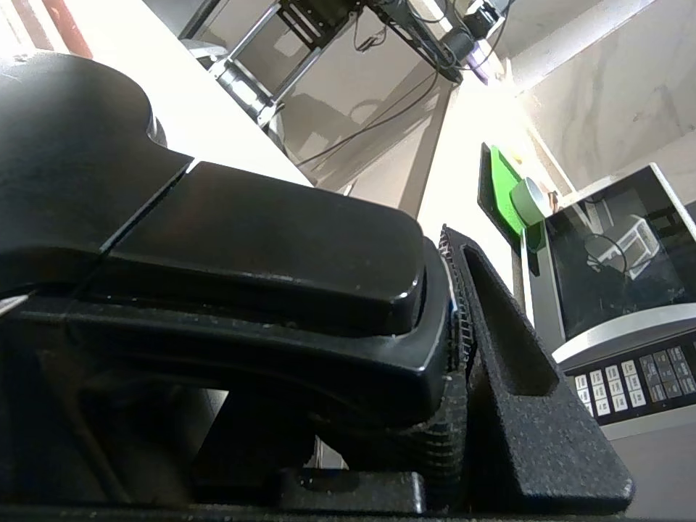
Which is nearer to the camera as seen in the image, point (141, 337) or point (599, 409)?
point (141, 337)

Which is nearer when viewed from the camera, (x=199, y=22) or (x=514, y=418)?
(x=514, y=418)

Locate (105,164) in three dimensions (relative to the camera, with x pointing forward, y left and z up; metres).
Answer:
(0.075, 0.039, 0.015)

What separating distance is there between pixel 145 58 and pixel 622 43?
1.259 meters

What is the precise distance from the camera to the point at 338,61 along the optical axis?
144.0 centimetres

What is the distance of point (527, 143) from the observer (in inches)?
53.62

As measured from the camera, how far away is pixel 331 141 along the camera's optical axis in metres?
1.599

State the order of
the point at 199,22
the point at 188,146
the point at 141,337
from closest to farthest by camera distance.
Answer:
1. the point at 141,337
2. the point at 188,146
3. the point at 199,22

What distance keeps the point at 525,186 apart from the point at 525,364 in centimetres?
98.8

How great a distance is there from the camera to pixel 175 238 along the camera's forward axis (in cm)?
6.5

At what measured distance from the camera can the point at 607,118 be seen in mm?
1332

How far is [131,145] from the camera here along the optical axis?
0.265 ft

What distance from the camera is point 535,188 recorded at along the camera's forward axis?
1.023 m

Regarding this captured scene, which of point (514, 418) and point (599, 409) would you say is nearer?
point (514, 418)

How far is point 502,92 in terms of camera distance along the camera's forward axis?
1.430m

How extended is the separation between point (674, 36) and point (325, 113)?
98.5 cm

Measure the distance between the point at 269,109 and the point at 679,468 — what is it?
3.384ft

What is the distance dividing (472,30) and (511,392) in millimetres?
1314

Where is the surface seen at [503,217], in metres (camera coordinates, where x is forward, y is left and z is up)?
(0.909, -0.303, 0.084)

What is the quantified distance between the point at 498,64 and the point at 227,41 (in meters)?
0.887

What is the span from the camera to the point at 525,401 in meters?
0.070

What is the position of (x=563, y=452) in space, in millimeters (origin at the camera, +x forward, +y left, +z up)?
(63, -29, -26)

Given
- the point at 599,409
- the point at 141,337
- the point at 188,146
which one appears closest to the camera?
the point at 141,337
